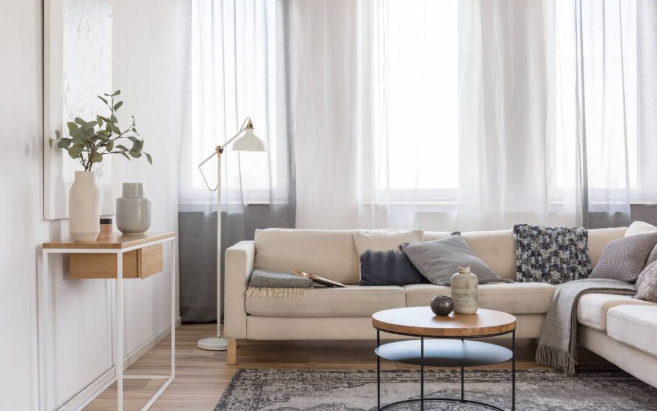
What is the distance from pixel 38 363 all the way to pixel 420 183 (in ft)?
10.0

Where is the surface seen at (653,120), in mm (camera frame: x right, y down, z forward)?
(2532, -658, 4594)

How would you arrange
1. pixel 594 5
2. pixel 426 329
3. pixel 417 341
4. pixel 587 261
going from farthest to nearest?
pixel 594 5 → pixel 587 261 → pixel 417 341 → pixel 426 329

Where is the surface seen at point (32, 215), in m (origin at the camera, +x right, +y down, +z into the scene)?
(-1.18, 0.04, 2.36)

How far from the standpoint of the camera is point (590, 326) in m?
3.15

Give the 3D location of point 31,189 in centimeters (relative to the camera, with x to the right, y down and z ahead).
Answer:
(-119, -6, 236)

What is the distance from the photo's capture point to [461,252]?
3.84m

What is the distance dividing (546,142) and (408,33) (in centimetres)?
137

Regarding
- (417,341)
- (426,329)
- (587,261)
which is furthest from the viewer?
(587,261)

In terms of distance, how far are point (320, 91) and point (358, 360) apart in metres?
2.13

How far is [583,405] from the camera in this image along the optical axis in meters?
2.73

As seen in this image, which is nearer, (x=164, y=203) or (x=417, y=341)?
(x=417, y=341)

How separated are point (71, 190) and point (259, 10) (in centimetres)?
266

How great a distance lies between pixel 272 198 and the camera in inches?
182

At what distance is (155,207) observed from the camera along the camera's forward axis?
3.98 m

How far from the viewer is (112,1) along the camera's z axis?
10.7 feet

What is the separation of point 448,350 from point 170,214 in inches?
95.1

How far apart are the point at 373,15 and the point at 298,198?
1555mm

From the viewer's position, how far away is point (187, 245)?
464cm

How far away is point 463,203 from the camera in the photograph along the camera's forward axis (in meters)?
4.59

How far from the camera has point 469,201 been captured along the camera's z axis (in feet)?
15.1

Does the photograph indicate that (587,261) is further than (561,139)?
No
